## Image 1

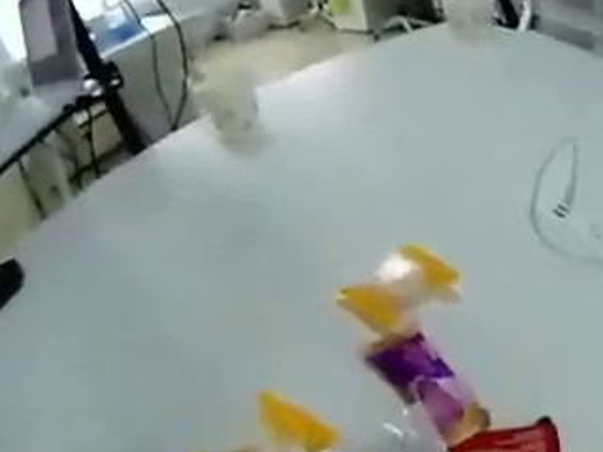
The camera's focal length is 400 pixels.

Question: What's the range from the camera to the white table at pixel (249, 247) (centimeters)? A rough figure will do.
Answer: about 35 cm

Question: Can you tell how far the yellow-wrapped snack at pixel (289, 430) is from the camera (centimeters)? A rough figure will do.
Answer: about 21 cm

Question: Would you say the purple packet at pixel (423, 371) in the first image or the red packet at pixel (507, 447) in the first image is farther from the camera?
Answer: the purple packet

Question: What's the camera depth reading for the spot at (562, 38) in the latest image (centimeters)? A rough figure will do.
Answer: about 139 cm

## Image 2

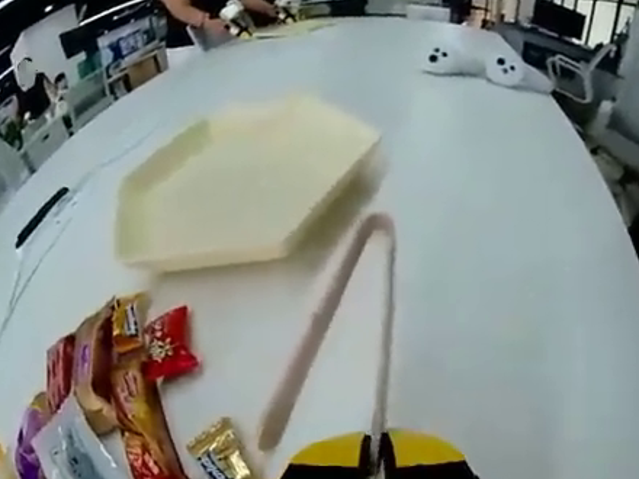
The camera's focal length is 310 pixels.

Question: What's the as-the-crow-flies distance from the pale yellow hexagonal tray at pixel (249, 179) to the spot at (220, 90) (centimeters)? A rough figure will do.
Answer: about 35 cm

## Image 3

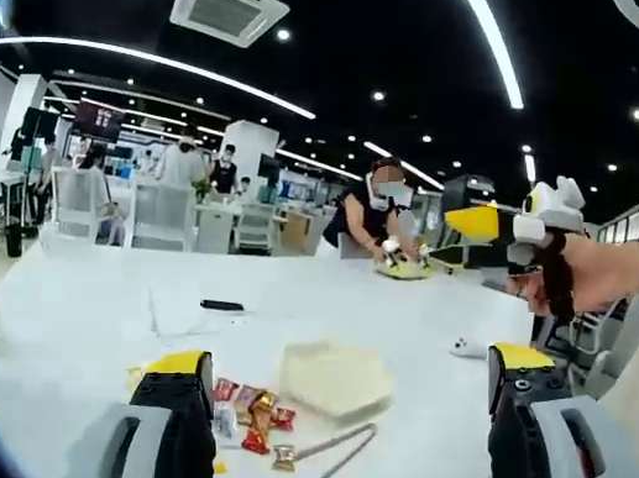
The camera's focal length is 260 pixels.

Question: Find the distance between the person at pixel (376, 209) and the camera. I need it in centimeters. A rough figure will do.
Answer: about 174 cm

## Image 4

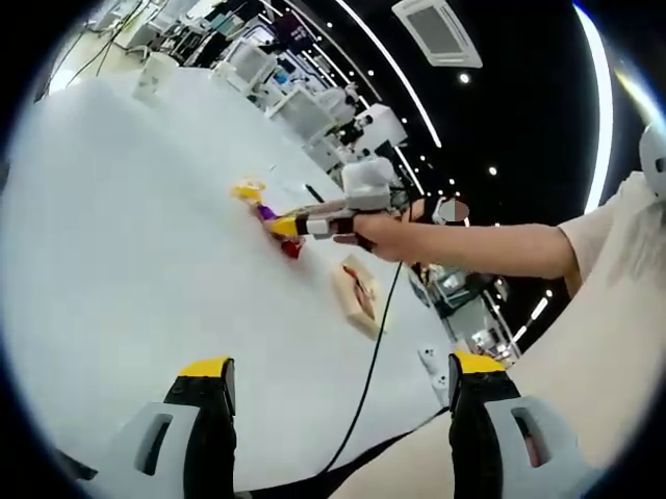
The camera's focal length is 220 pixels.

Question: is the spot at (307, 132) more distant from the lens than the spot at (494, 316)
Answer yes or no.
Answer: no

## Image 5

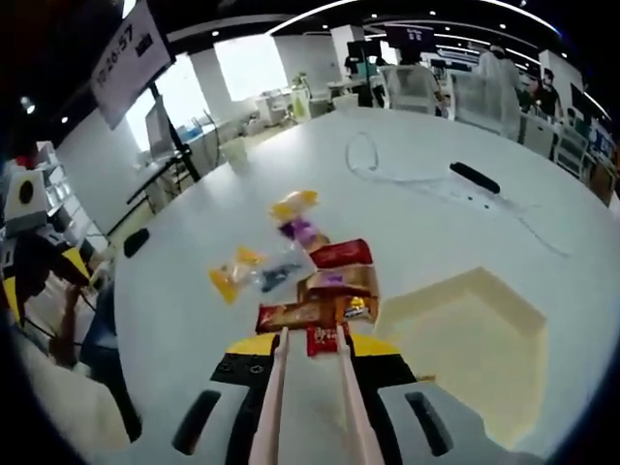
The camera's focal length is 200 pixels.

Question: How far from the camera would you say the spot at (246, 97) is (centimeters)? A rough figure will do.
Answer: about 370 cm

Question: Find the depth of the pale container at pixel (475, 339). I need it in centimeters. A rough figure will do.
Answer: about 13 cm

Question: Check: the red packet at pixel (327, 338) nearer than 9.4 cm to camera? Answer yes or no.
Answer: no

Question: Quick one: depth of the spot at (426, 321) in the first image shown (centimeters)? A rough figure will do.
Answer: about 26 cm

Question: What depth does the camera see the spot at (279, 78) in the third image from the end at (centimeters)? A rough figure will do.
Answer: about 337 cm

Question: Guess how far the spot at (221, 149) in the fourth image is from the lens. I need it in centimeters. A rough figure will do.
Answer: about 38 cm

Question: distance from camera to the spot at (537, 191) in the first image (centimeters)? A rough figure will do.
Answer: about 33 cm

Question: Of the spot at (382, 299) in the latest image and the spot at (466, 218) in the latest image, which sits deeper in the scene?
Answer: the spot at (466, 218) in the latest image

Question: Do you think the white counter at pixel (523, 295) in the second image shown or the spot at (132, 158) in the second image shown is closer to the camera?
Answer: the white counter at pixel (523, 295) in the second image shown

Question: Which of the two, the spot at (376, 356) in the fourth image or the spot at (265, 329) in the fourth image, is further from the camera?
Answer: the spot at (376, 356) in the fourth image

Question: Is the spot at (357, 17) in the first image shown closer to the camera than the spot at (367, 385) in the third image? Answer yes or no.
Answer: no

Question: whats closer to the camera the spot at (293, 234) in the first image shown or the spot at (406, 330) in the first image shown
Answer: the spot at (406, 330) in the first image shown

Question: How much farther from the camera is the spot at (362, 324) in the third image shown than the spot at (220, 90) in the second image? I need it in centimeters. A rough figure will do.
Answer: 25 cm

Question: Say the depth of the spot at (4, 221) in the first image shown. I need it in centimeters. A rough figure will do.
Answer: about 219 cm

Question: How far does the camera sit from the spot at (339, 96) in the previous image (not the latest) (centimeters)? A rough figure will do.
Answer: about 190 cm

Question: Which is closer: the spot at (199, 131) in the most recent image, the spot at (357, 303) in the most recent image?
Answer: the spot at (357, 303) in the most recent image

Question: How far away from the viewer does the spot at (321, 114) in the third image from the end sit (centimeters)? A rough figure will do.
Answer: about 434 cm

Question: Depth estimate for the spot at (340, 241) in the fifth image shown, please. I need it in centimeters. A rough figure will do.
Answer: about 27 cm

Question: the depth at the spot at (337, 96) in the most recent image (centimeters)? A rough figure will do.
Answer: about 301 cm

